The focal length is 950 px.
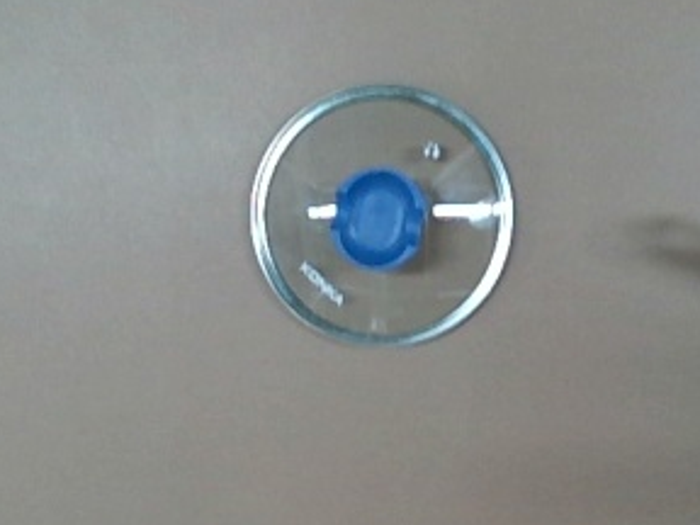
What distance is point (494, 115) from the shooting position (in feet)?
2.066

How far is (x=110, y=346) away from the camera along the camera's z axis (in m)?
0.652

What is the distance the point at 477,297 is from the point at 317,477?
167mm

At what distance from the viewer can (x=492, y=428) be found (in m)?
0.637

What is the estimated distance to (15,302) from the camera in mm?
655

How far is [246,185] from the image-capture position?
0.642 metres

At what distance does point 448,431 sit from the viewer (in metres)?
0.639

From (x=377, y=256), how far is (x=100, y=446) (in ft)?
0.801

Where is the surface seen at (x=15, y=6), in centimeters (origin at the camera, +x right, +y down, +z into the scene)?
(-21.9, -16.7, 64.7)

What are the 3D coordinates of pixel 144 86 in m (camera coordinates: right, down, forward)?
(-0.135, -0.115, 0.643)

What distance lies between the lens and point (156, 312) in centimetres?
64.9

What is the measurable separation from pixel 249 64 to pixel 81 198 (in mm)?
144

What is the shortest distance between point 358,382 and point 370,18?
0.240 meters

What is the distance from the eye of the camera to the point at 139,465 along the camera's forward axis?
0.654 metres

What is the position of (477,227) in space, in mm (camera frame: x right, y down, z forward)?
(85, -22, 632)

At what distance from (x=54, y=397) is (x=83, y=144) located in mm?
174

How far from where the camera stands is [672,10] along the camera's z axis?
2.032 feet

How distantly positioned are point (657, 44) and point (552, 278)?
164 millimetres
